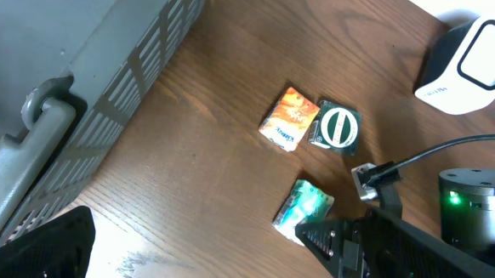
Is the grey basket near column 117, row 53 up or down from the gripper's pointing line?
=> up
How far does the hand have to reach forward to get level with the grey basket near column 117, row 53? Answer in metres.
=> 0.107
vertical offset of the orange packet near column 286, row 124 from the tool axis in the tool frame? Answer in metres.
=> down 0.089
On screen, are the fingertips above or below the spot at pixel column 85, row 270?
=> above
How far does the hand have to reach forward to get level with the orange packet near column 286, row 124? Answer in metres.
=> 0.262
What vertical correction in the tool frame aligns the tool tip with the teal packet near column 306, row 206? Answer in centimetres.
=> down 18.1
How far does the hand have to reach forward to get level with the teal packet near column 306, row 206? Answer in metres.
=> 0.207
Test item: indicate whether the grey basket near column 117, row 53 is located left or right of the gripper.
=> left
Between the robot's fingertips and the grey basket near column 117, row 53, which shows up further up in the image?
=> the grey basket near column 117, row 53
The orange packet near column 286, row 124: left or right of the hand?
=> right
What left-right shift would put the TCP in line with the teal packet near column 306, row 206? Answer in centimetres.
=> right 10.7
